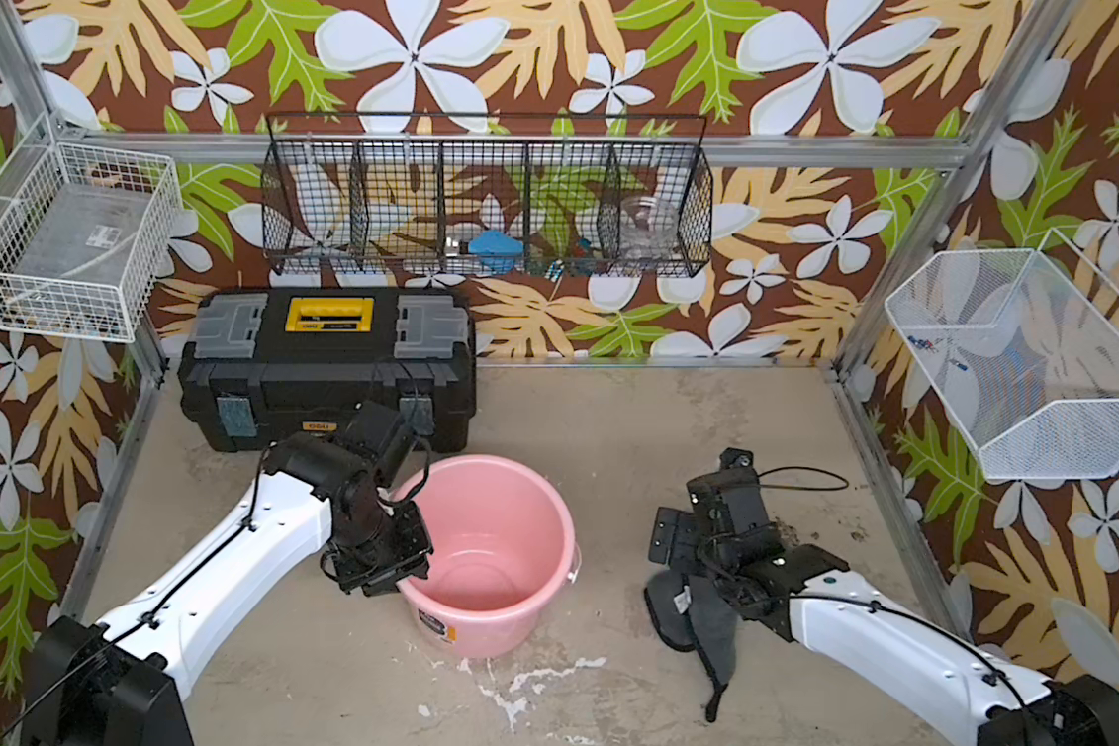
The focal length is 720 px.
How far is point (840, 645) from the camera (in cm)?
57.2
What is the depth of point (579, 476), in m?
1.09
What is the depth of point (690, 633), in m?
0.90
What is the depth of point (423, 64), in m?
0.88
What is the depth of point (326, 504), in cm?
56.4
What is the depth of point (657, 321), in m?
1.21
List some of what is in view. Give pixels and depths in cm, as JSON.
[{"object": "black wire basket", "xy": [444, 190], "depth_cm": 99.0}, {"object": "blue item in basket", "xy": [498, 250], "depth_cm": 96.2}, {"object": "black yellow toolbox", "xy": [269, 370], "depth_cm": 98.3}]
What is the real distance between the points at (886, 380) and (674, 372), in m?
0.34
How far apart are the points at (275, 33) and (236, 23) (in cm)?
4.6
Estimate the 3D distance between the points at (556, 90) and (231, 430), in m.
0.63
